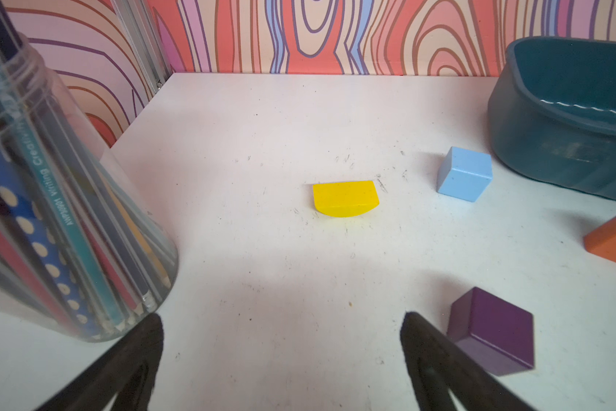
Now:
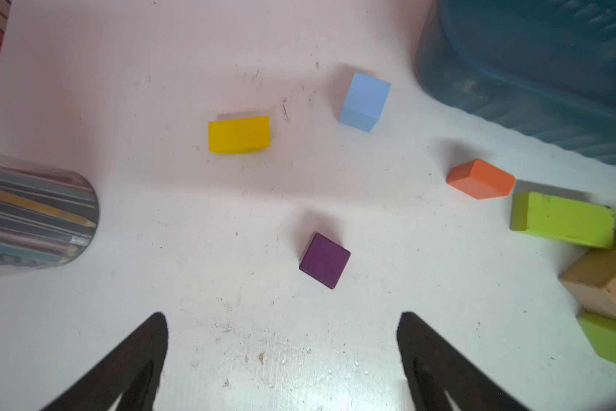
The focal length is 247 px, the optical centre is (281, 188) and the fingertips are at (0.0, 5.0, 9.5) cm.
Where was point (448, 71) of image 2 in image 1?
[545, 140]
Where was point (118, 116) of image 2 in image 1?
[214, 184]
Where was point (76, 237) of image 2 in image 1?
[149, 295]
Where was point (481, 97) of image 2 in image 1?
[588, 161]
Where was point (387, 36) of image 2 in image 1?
[457, 136]
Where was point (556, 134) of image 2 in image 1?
out of view
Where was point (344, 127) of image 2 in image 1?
[446, 198]
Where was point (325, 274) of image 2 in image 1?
[512, 343]
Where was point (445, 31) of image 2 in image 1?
[528, 97]
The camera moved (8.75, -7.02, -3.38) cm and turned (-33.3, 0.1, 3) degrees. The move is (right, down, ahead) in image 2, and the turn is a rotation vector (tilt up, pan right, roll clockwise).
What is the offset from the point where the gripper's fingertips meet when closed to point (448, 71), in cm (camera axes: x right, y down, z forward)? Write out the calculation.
Same point in image 1: (545, 140)
Lens distortion: small
Without the rotation = (545, 140) rotated by (33.3, -0.1, -3) degrees = (641, -76)
Parallax in x = 641 − 448 = 193 px
Pixels from centre = 641 − 281 = 360 px
Depth = (focal length × move right − pixels from centre × move ahead) / parallax = (247 × 8.75 − 360 × (-3.38)) / 193 = (2161.25 − (-1216.8)) / 193 = 3378.05 / 193 = 17.5 cm
Right of the camera ≈ 11.9 cm
Down from the camera ≈ -7.8 cm
From the fingertips = (right, down, depth) − fingertips = (11.9, -7.8, 17.5) − (0.0, 5.0, 9.5) = (11.9, -12.8, 8.0) cm
Would closing now pinch that exact spot? no
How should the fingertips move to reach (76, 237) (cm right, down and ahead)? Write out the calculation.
Same point in image 1: (149, 295)
Lens distortion: small
Without the rotation = (149, 295) rotated by (33.3, -0.1, -3) degrees = (160, 151)
Parallax in y = 151 − 237 = -86 px
Pixels from centre = 151 − 188 = -37 px
Depth = (focal length × move down − pixels from centre × move ahead) / parallax = (247 × (-7.02) − (-37) × (-3.38)) / (-86) = (-1733.94 − 125.06) / (-86) = -1859 / (-86) = 21.6 cm
Right of the camera ≈ -18.1 cm
Down from the camera ≈ 4.0 cm
From the fingertips = (right, down, depth) − fingertips = (-18.1, 4.0, 21.6) − (0.0, 5.0, 9.5) = (-18.1, -1.0, 12.1) cm
Would closing now pinch that exact spot? no
